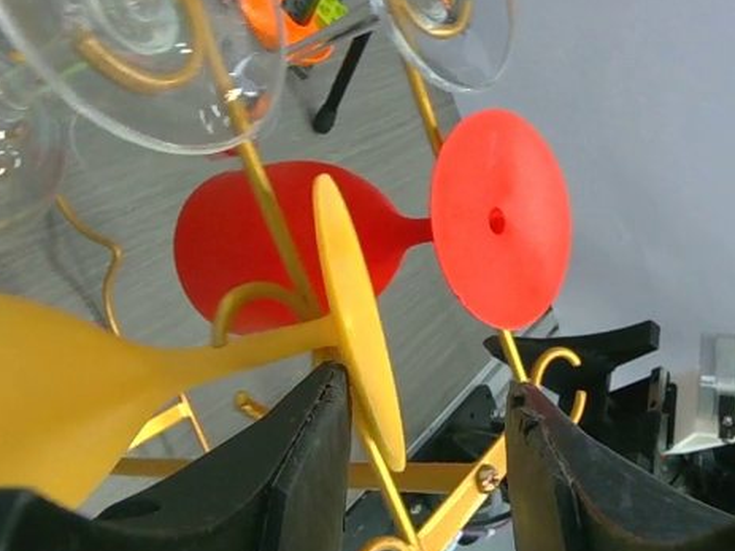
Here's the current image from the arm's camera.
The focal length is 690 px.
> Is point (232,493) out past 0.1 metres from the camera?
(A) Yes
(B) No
(B)
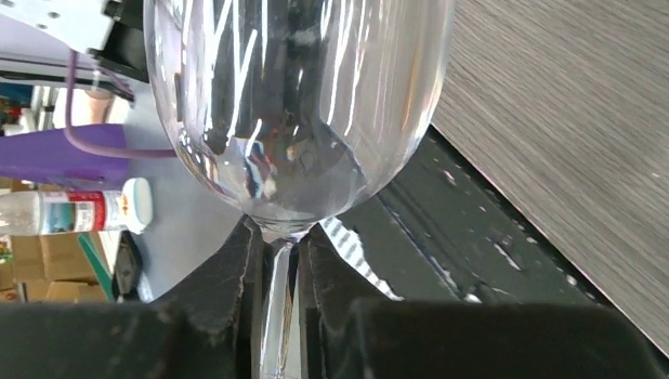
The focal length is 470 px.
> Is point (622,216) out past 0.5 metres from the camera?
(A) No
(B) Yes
(A)
